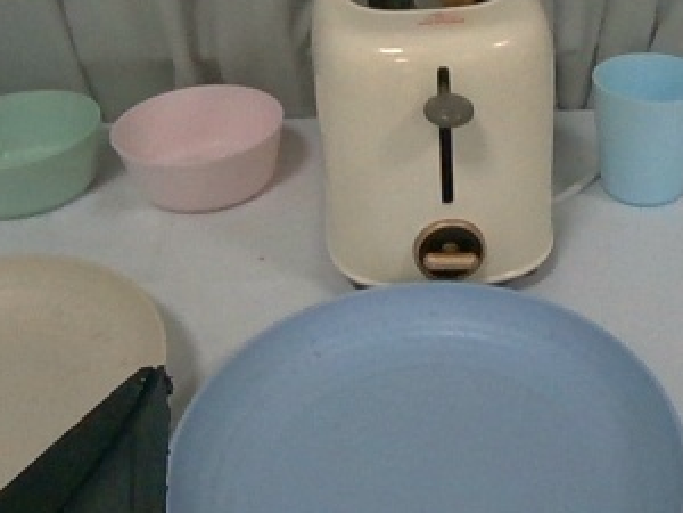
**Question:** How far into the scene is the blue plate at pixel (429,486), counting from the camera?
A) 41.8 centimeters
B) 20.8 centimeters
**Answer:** A

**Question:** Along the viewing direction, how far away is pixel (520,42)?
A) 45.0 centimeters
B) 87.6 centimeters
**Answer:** A

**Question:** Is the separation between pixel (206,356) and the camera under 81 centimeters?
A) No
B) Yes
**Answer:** B

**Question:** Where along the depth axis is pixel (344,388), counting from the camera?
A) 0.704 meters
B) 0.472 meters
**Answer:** B

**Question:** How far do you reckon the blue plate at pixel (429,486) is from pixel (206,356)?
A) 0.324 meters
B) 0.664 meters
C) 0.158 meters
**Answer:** C

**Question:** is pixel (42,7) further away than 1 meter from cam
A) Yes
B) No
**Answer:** B

